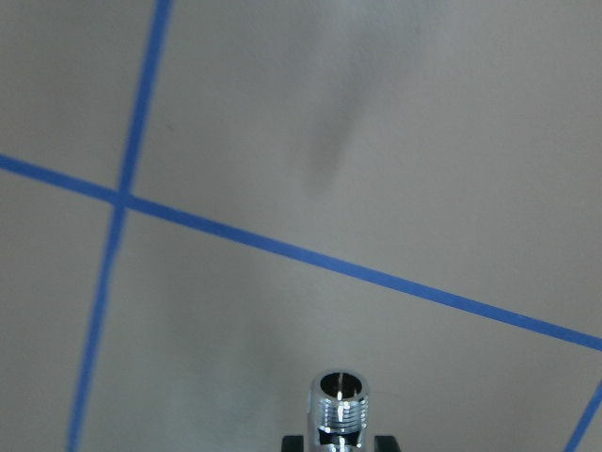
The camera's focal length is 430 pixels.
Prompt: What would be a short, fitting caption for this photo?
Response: Shiny metal cylinder above a blue-lined surface

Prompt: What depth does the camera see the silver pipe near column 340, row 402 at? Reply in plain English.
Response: Roughly 15.0 cm.

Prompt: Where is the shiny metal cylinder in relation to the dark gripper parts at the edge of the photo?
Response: The metal cylinder is between the two dark gripper parts.

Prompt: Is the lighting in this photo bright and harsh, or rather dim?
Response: Rather dim

